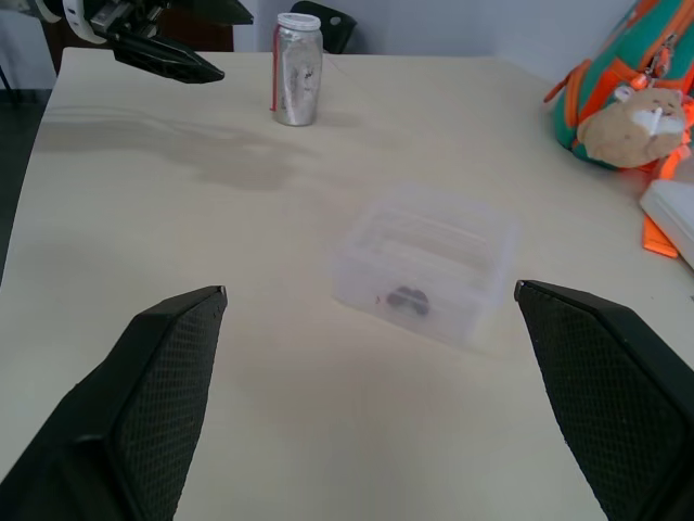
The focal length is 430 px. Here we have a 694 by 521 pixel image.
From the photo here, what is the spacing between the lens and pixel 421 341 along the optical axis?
0.262 m

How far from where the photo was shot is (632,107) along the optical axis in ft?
1.354

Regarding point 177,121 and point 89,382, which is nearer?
point 89,382

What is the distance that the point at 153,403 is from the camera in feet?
0.209

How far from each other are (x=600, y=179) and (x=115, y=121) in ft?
1.725

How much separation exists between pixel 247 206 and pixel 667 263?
1.177 ft

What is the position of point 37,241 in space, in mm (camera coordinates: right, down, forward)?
(-207, -11, 288)

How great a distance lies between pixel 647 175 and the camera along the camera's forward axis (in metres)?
0.501

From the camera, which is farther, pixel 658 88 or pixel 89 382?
pixel 658 88

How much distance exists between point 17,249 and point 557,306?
0.323m

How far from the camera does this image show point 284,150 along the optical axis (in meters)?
0.437

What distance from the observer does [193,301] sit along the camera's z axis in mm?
86

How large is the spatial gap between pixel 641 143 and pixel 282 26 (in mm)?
373

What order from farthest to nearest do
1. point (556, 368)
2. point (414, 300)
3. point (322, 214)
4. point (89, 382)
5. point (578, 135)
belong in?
point (578, 135), point (322, 214), point (414, 300), point (556, 368), point (89, 382)

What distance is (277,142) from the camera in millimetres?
448

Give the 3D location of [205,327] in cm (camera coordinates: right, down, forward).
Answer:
(-2.8, 1.4, 8.8)

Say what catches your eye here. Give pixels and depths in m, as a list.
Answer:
- jar (295, 70): 0.447 m
- box (425, 258): 0.323 m

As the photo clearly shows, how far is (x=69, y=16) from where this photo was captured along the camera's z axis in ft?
0.972
